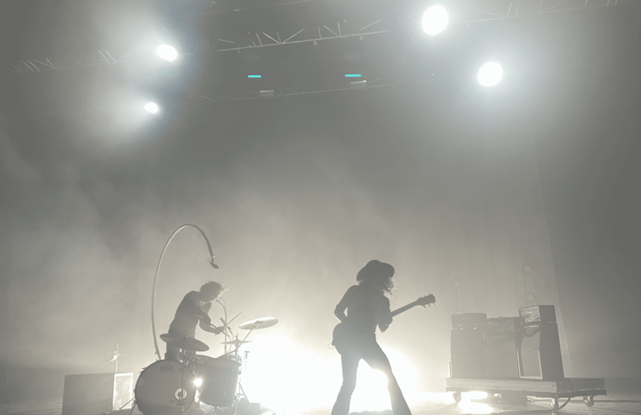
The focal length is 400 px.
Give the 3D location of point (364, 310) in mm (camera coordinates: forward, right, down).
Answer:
(2721, 300, 698)

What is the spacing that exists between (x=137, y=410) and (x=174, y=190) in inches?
186

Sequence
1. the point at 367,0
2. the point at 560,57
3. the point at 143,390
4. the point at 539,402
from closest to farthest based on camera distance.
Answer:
the point at 143,390
the point at 539,402
the point at 367,0
the point at 560,57

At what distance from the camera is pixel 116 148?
8.20 metres

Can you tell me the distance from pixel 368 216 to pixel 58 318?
5.89 meters

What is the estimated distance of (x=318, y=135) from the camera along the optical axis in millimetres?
8273

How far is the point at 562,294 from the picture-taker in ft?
20.7

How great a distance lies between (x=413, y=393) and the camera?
6.32 metres

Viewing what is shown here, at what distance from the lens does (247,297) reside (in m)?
7.47

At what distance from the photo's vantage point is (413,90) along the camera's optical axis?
316 inches

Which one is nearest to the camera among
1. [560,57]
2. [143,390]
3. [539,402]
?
[143,390]

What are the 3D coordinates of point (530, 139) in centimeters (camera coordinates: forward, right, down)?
(720, 377, -123)

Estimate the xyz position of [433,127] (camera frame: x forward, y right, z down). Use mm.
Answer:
(7867, 2217, -1569)

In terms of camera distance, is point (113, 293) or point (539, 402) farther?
point (113, 293)

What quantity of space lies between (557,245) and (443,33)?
152 inches

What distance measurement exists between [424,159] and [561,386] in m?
4.83

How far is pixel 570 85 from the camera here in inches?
274

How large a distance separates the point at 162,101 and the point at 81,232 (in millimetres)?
2941

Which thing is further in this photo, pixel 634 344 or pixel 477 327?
pixel 634 344

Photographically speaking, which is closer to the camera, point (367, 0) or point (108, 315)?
point (367, 0)

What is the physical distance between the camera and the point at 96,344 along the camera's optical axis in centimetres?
726

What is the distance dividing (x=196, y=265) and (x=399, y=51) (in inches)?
213

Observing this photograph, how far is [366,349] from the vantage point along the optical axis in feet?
8.59
